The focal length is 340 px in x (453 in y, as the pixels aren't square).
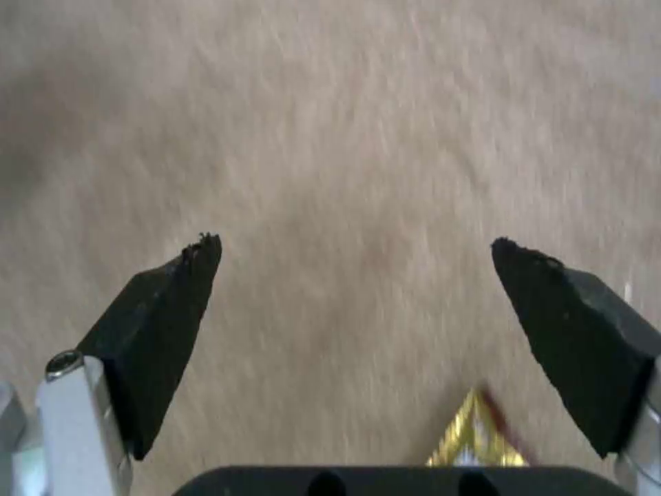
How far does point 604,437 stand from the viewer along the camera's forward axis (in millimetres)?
77

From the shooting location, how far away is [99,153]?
1.097ft

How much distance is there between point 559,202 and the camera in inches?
12.90

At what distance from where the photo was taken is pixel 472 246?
1.013 feet

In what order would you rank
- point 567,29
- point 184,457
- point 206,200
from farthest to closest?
point 567,29 → point 206,200 → point 184,457

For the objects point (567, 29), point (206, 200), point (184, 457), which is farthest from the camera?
point (567, 29)

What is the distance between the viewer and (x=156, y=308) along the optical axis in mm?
84

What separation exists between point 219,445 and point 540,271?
0.229 metres

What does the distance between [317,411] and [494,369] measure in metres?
0.144

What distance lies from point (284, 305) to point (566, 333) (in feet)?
0.728

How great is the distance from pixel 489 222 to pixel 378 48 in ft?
0.670

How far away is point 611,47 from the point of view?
41.0cm

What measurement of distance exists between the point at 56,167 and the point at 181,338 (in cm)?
33.3

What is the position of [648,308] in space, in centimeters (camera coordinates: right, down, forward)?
(27.5, 3.9, 28.9)

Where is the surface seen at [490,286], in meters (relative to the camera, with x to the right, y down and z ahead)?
(0.141, 0.025, 0.294)

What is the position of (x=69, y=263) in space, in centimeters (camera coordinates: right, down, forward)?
(-22.7, 1.0, 29.1)

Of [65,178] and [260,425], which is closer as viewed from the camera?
[260,425]

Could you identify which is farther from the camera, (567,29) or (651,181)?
(567,29)

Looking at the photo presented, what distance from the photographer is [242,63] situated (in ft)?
1.264

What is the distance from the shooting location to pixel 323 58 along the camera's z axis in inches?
15.44

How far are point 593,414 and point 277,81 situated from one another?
1.192ft

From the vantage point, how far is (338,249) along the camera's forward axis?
304 mm

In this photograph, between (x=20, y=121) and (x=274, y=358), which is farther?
(x=20, y=121)
